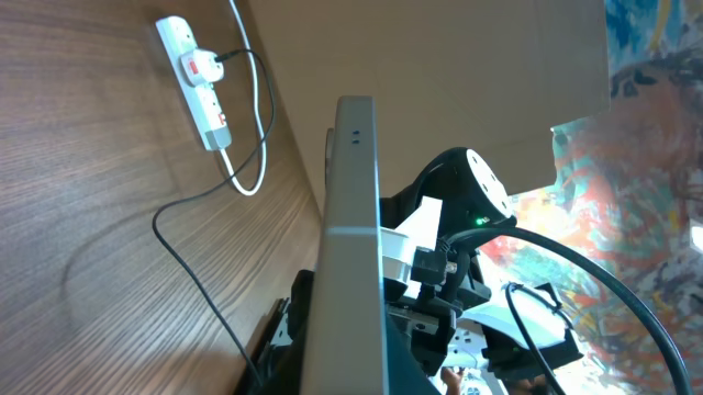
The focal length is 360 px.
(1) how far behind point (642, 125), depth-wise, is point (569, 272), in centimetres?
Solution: 50.5
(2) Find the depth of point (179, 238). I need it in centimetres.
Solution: 47.3
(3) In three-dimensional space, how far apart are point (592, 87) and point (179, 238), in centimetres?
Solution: 94.5
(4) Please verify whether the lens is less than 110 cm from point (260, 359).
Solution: yes
